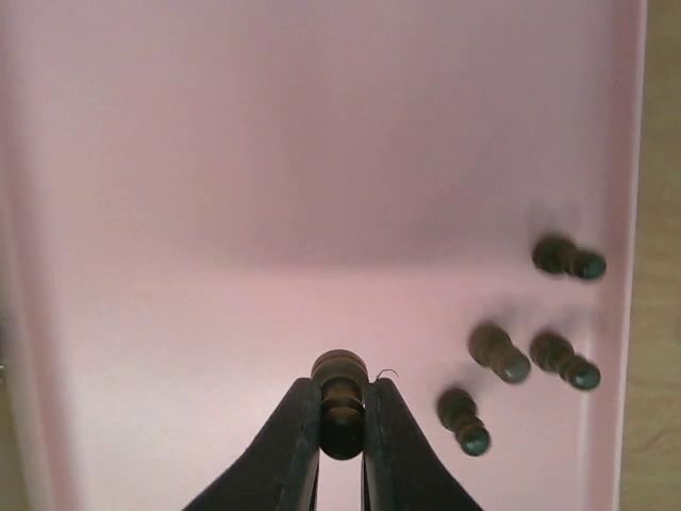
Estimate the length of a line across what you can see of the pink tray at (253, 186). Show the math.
Actual size ≈ 23.6 cm
Edges: (10, 255), (632, 255)
Apparent size = 632 - 10 = 622 px
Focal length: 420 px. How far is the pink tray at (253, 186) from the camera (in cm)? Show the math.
Distance from the camera = focal length · actual size / apparent size = 420 · 23.6 / 622 = 15.9 cm
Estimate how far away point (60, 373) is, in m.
0.16
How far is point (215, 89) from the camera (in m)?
0.15
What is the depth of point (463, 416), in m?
0.15
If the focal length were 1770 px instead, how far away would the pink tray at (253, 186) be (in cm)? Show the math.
Distance from the camera = focal length · actual size / apparent size = 1770 · 23.6 / 622 = 67.2 cm
